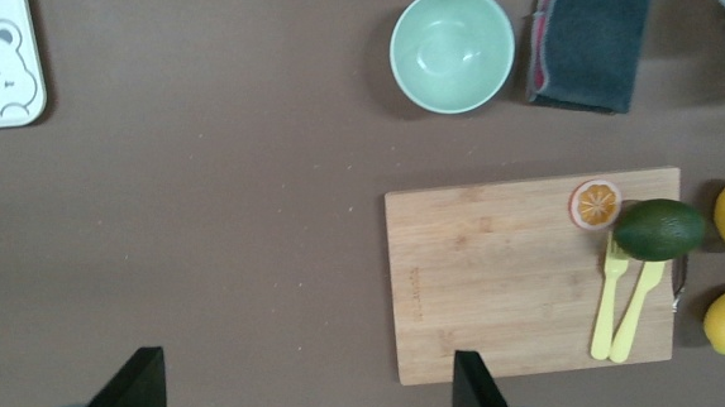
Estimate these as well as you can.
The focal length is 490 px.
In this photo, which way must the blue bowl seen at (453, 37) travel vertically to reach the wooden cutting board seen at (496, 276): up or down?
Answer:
down
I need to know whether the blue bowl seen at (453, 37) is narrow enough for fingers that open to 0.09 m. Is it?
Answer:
No
